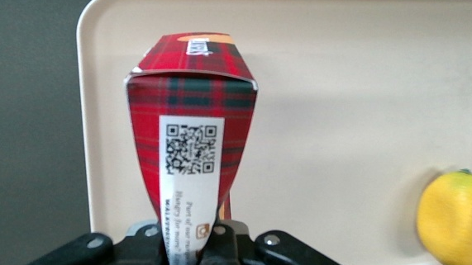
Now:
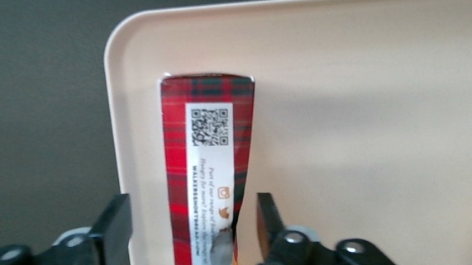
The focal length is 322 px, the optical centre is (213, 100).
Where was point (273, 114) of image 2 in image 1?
hidden
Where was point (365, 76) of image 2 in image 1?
[316, 66]
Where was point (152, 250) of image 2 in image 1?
[113, 218]
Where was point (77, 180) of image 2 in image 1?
[41, 149]
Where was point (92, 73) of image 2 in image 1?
[62, 45]
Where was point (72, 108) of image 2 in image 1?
[40, 79]
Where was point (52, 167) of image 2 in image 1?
[16, 135]
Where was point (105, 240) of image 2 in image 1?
on the gripper
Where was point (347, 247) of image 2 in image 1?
on the gripper
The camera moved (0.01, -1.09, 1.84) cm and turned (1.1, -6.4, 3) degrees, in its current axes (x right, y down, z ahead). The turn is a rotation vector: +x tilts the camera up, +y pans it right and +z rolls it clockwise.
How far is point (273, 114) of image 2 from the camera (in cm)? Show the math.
Same point in image 1: hidden, so can't triangulate
Depth by eye ≈ 23.7 cm
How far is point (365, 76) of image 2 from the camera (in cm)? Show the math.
Same point in image 1: (316, 66)
Lens distortion: small
Without the rotation = (316, 66) rotated by (-1.1, 6.4, -3) degrees = (355, 64)
Disparity in y = 64 - 76 = -12 px
Pixels from centre = 64 - 100 = -36 px
Depth = (focal length · move down - pixels from centre · move ahead) / disparity = (322 · (-1.09) - (-36) · 1.84) / (-12) = (-350.98 - (-66.24)) / (-12) = -284.74 / (-12) = 23.7 cm
